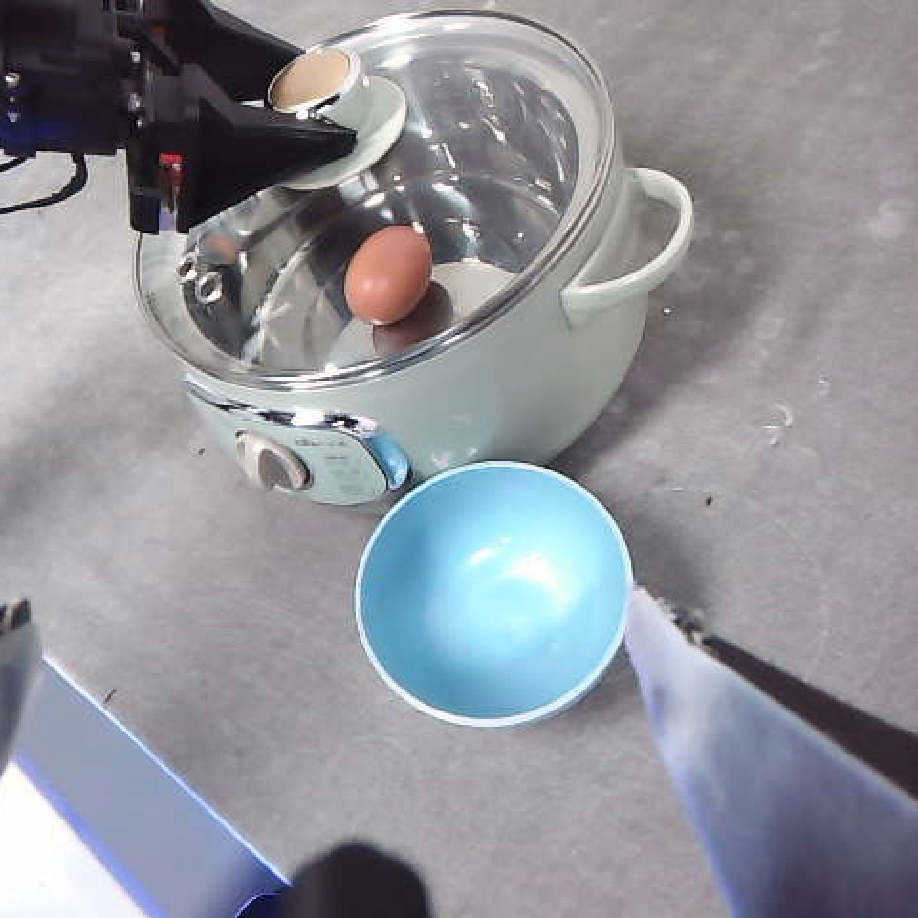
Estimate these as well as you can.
Question: For the lid at <480, 173>, what's the left/right correction for the gripper? Measure in centimetres.
Answer: Right 7.5 cm.

Question: In the gripper's own coordinates, how far up or down is the lid at <480, 173> from its approach axis? Measure in centimetres.
Answer: Up 4.7 cm.

Question: Could you tell me how far to the left or right the plate at <494, 595> is from the fingers? Measure in centimetres.
Answer: Right 7.3 cm.

Question: What's nearer the fingertips, the reddish-brown egg at <389, 274> or the steamer at <519, 366>?
Answer: The steamer.

Question: From the fingertips, how far forward (along the gripper axis) is the lid at <480, 173>? Measure in centimetres.
Answer: ~36.7 cm.

